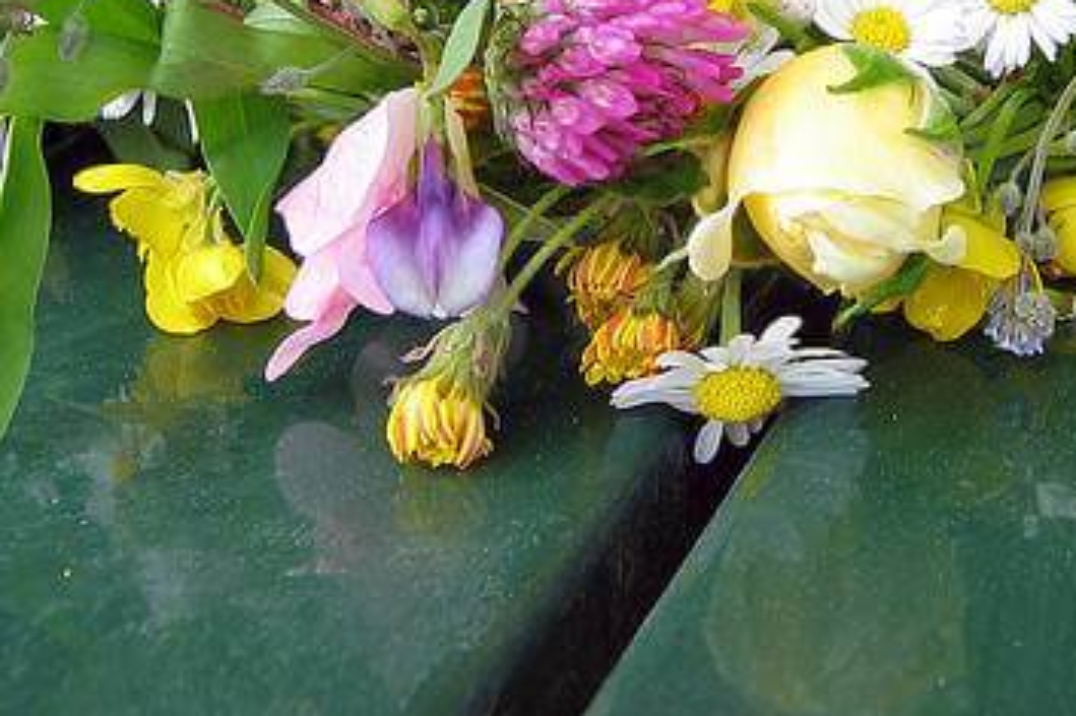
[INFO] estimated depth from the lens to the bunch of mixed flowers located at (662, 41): 42.7 centimeters.
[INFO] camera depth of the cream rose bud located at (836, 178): 43.0 centimeters.
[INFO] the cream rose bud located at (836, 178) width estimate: 3.0 centimeters.
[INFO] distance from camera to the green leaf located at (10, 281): 43.4 centimeters.
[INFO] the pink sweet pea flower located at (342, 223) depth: 42.3 centimeters.
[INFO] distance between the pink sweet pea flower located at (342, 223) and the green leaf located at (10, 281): 4.3 centimeters.
